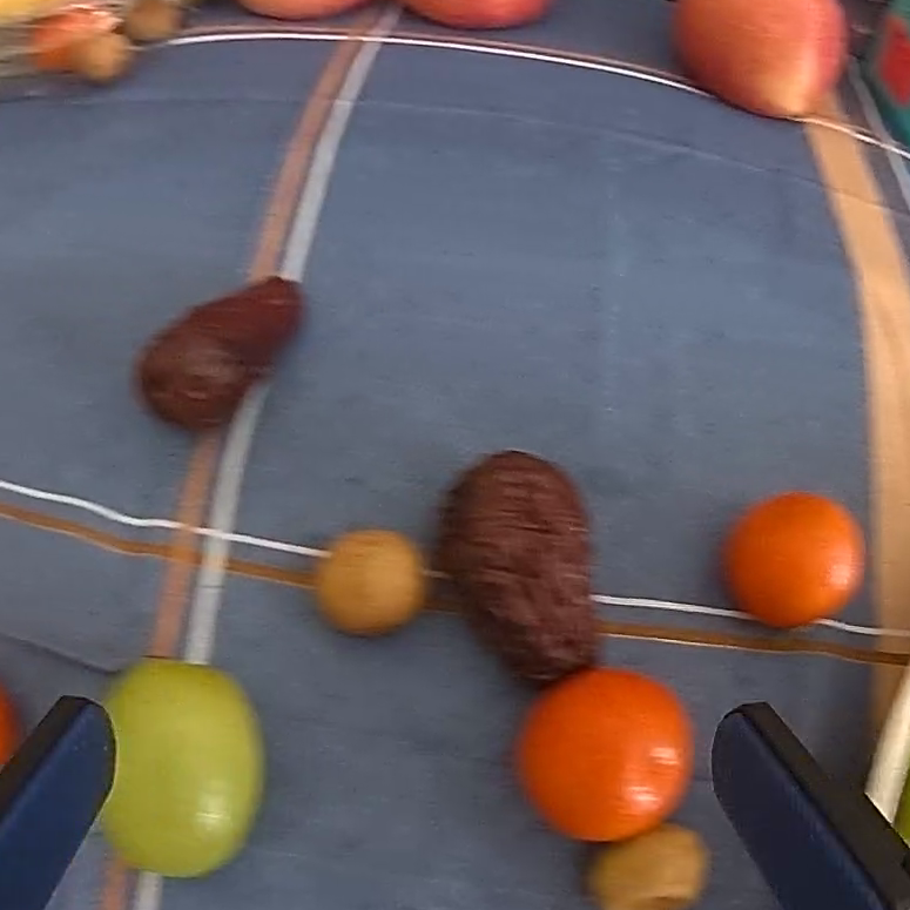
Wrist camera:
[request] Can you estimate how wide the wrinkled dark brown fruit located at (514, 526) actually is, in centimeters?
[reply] 3.3 centimeters
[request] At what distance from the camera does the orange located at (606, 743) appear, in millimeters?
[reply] 141 millimeters
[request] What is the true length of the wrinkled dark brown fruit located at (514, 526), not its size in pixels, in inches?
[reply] 2.1 inches
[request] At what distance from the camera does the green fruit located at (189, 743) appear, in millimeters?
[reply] 140 millimeters
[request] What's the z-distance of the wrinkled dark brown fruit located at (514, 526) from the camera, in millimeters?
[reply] 160 millimeters
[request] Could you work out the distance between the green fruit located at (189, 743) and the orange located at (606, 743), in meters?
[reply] 0.088 meters
